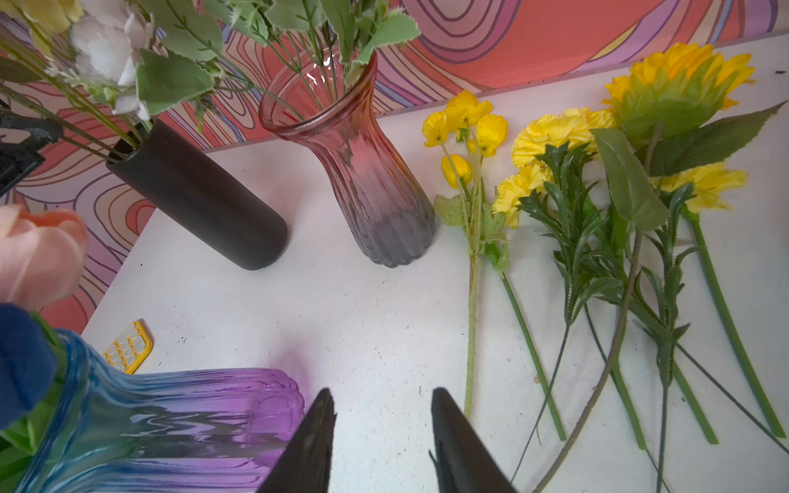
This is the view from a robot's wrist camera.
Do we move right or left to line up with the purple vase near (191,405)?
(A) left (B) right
A
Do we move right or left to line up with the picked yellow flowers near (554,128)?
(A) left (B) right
B
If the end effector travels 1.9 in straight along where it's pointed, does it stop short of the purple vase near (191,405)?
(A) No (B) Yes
B
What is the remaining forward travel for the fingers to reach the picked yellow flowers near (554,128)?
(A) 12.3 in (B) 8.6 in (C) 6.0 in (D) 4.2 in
B
